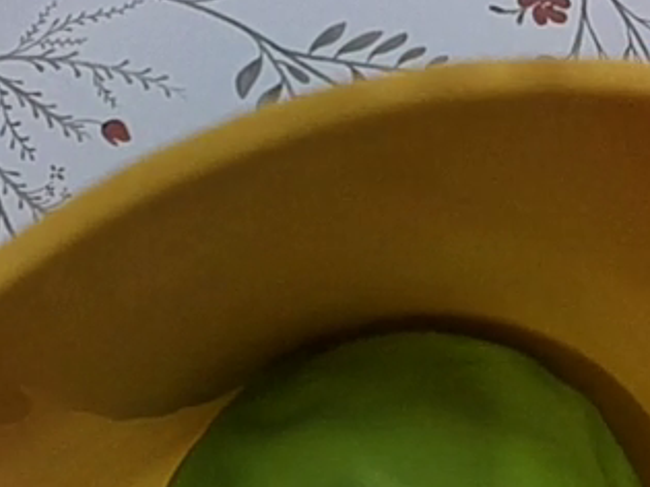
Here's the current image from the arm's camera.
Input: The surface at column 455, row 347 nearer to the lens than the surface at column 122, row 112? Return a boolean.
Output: true
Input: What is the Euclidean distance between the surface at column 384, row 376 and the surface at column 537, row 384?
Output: about 0.8 inches
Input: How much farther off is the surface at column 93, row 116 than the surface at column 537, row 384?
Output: about 2.4 inches
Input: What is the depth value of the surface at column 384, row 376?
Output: about 3.5 inches
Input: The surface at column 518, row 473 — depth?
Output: about 3.1 inches
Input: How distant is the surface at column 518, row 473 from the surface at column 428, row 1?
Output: about 4.6 inches
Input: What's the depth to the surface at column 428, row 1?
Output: about 6.3 inches
